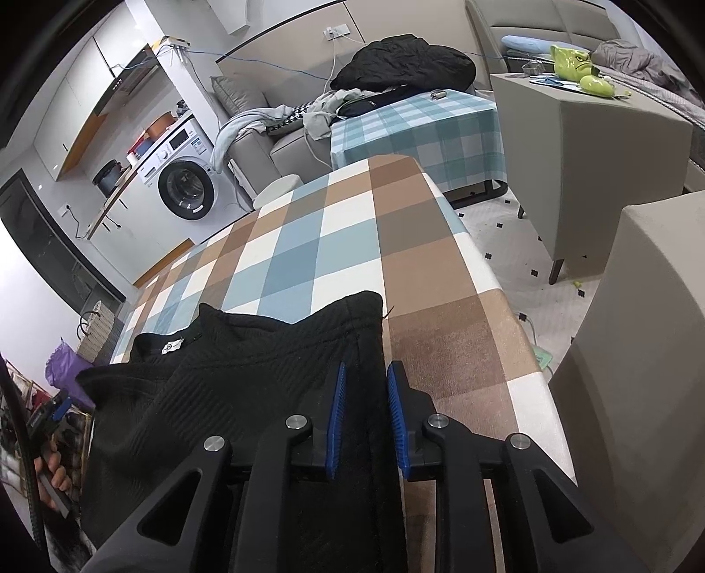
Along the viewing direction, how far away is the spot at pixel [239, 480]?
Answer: 2.4 inches
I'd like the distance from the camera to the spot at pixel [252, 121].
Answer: 49.4 inches
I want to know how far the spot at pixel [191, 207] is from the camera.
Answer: 66.2 inches
